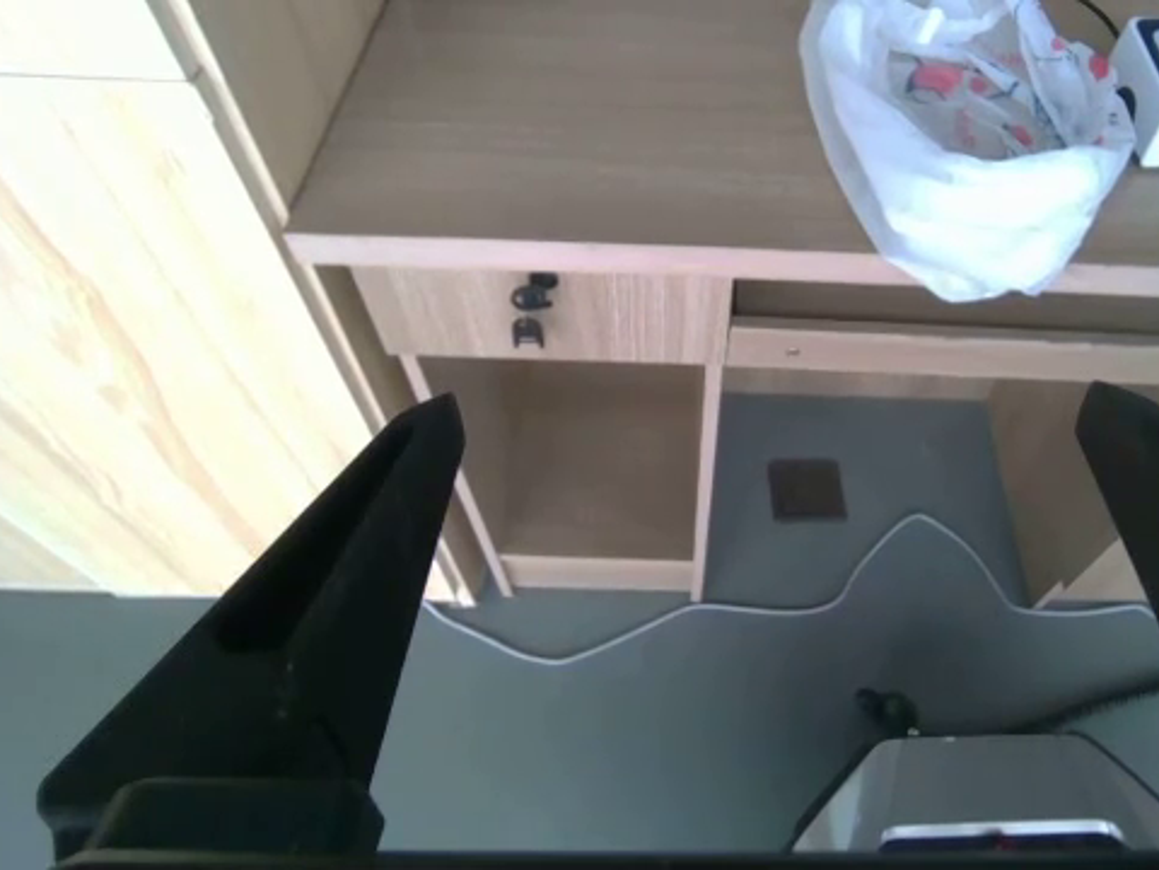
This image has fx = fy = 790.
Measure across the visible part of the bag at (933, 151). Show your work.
Physical size ≈ 20.7 cm
Edge pixels: (826, 151), (1131, 151)
Size in pixels = 1131 - 826 = 305 px
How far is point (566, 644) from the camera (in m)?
1.127
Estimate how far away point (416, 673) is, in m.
1.105
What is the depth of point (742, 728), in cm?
107.2
